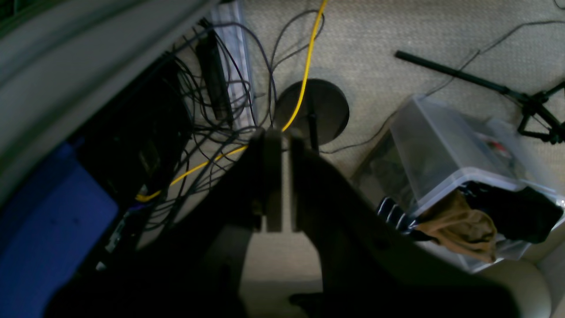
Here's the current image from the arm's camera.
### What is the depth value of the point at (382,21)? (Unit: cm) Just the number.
52.6

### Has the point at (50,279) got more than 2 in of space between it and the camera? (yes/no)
yes

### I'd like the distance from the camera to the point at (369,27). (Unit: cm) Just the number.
53.5

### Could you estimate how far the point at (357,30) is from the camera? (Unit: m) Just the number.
0.541

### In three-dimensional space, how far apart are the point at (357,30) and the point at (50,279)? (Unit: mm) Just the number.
617

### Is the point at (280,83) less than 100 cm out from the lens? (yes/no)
yes

